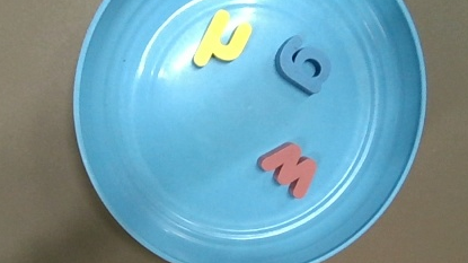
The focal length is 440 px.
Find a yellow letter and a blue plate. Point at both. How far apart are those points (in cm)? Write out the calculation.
Yellow letter: pixel (222, 40), depth ~ 24.6 cm
Blue plate: pixel (104, 168), depth ~ 23.7 cm
Difference across the image ~ 9.7 cm
Depth difference = 24.6 - 23.7 = 0.9 cm
Distance = sqrt(difference across the image**2 + depth difference**2) = sqrt(9.7**2 + 0.9**2) = 9.7 cm
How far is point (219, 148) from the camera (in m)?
0.26
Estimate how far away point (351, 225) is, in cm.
26.2
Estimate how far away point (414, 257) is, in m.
0.29
